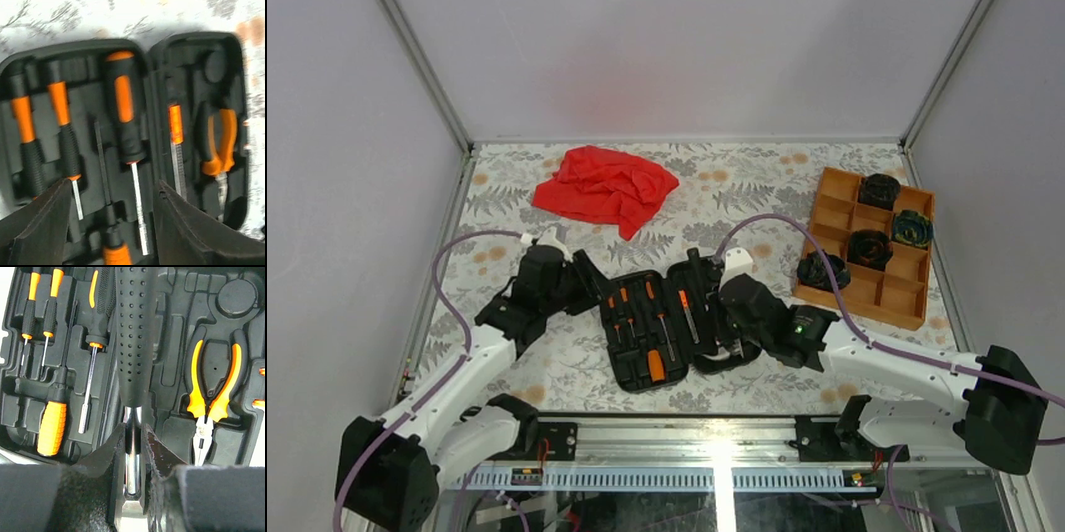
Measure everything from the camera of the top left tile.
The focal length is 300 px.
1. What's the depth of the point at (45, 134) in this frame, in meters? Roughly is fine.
0.22 meters
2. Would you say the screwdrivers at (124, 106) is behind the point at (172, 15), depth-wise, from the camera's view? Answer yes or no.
No
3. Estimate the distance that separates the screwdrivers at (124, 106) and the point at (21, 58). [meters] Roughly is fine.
0.09 meters
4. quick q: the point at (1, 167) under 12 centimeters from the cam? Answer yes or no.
No
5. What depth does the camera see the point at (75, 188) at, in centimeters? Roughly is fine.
24 centimeters
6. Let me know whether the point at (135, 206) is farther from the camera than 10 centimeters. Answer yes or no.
Yes
